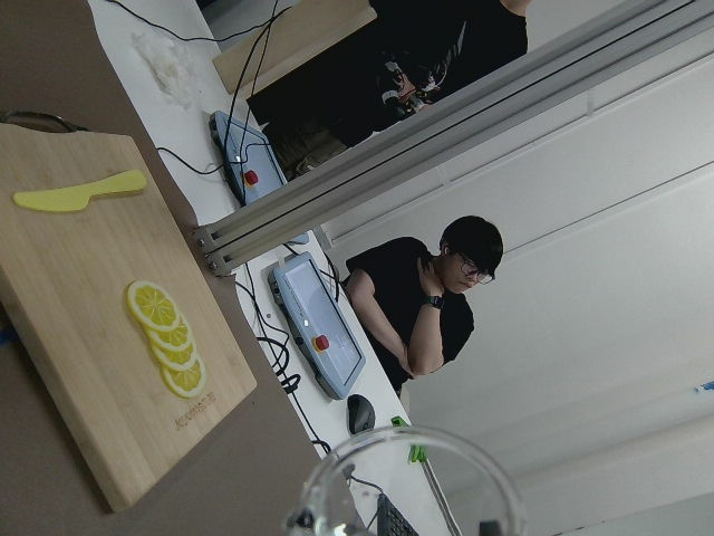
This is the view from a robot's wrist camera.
Could you estimate how far the surface at column 186, row 441 is from the camera? Tell me briefly. The surface at column 186, row 441 sits about 47.3cm away.
At what distance from the camera does the surface at column 536, row 154 appear? Tell me briefly. Close to 234.0cm.
Tell me the distance from the camera to the surface at column 85, row 419. Tell me briefly. That's 39.0cm.
What's the distance from my viewpoint to the surface at column 286, row 206? Tell me briefly. Somewhere near 61.1cm.
How far is the surface at column 643, row 286 from where the picture was taken? Tell me briefly. 237.5cm or so.
which of the surface at column 17, row 439 and the surface at column 536, row 222 does the camera see from farther away
Tell me briefly. My answer is the surface at column 536, row 222.
